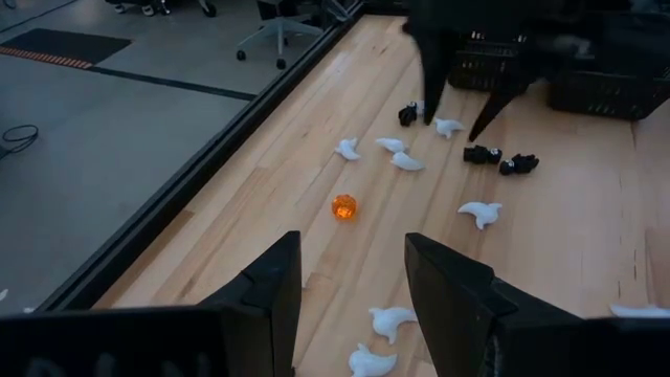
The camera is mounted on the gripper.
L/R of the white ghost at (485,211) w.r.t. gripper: Right
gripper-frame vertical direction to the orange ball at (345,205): Down
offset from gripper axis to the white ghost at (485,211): Right 114mm, down 57mm
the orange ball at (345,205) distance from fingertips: 194mm
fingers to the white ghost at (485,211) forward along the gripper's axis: 167mm
